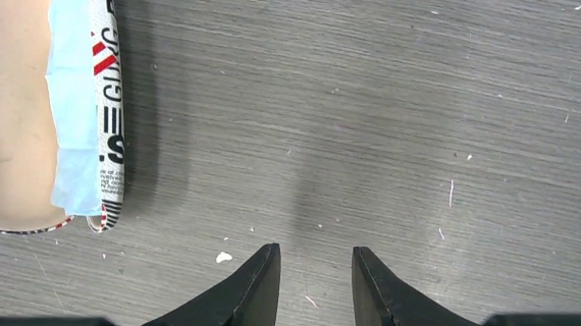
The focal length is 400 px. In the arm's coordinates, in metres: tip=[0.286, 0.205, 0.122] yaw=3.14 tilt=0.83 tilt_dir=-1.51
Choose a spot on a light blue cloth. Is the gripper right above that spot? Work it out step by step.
Light blue cloth: at (76, 92)
Where the gripper would land: (329, 226)
Gap right in the image ≈ -0.153 m
Gap up in the image ≈ 0.084 m
Image right, in the arm's axes = (cos(yaw), sin(yaw)) = (cos(3.14), sin(3.14)) = (-1.000, 0.002)
Image up, in the arm's axes = (-sin(yaw), cos(yaw)) = (-0.002, -1.000)
Move = gap right × image right + gap up × image up = -0.153 × (-1.000, 0.002) + 0.084 × (-0.002, -1.000) = (0.153, -0.084) m
Target = tip + move = (0.286, 0.205) + (0.153, -0.084) = (0.439, 0.121) m
Distance to move = √(0.153² + (-0.084)²) = 0.175 m
Lined up (within 0.02 m)? 0.175 ≥ 0.02, so no
